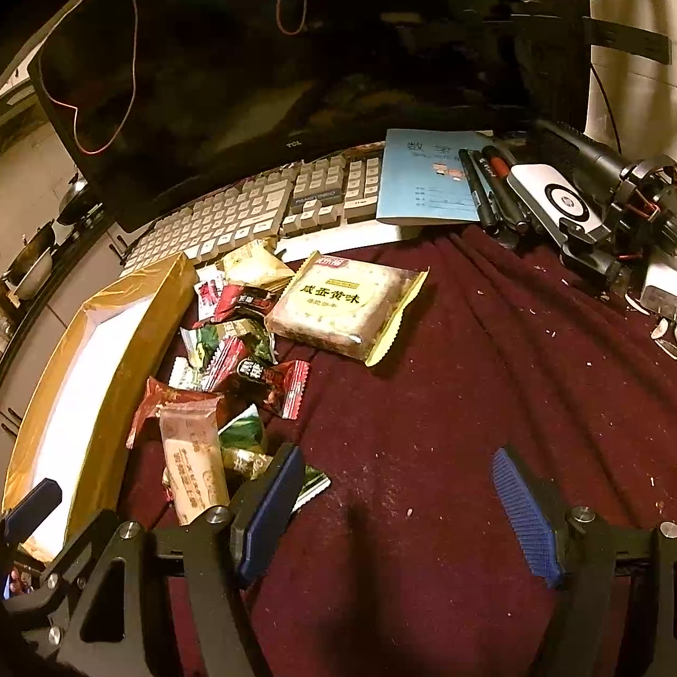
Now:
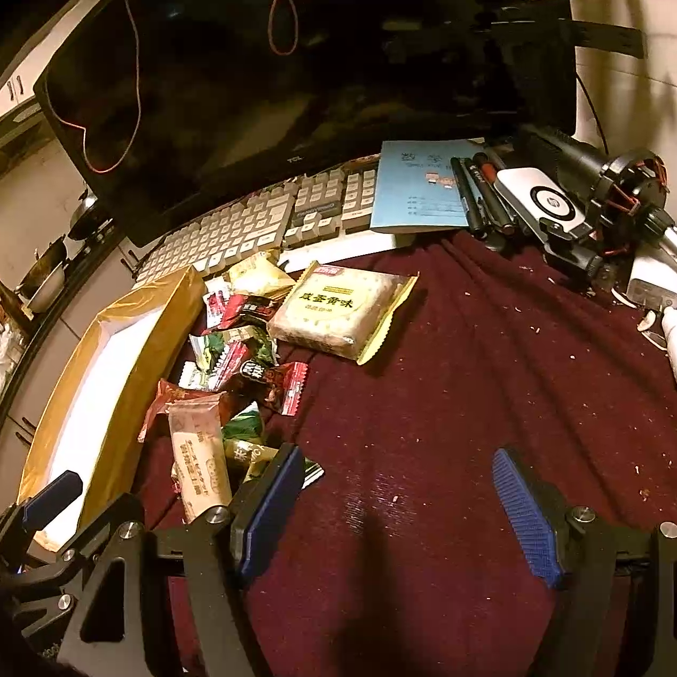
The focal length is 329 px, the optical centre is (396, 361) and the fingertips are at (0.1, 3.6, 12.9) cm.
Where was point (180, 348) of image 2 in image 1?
[169, 342]
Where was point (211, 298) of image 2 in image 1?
[202, 287]
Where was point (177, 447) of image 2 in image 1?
[170, 455]
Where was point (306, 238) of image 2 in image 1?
[305, 227]
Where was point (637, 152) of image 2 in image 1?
[660, 159]
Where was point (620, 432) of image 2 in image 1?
[636, 442]
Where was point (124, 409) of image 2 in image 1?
[111, 408]
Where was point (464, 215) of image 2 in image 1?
[475, 209]
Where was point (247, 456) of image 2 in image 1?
[248, 468]
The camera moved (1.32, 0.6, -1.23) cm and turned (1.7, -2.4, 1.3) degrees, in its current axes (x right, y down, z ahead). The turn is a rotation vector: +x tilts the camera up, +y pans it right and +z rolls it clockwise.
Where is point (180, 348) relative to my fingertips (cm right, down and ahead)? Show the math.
Same point in image 1: (169, 342)
Lens distortion: too large to triangulate
Depth by eye ≈ 25.7 cm
Right of the camera ≈ -20.0 cm
Down from the camera ≈ -1.2 cm
From the fingertips = (right, down, depth) - fingertips = (-20.0, -1.2, 25.7) - (0.1, 3.6, 12.9) = (-20.1, -4.8, 12.8) cm
Would closing now pinch that exact spot? no
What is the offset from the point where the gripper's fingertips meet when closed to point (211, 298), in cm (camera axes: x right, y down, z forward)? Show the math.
Same point in image 1: (202, 287)
Lens distortion: too large to triangulate
Depth by eye ≈ 28.3 cm
Right of the camera ≈ -18.3 cm
Down from the camera ≈ -6.2 cm
From the fingertips = (right, down, depth) - fingertips = (-18.3, -6.2, 28.3) - (0.1, 3.6, 12.9) = (-18.4, -9.8, 15.4) cm
Would closing now pinch that exact spot? no
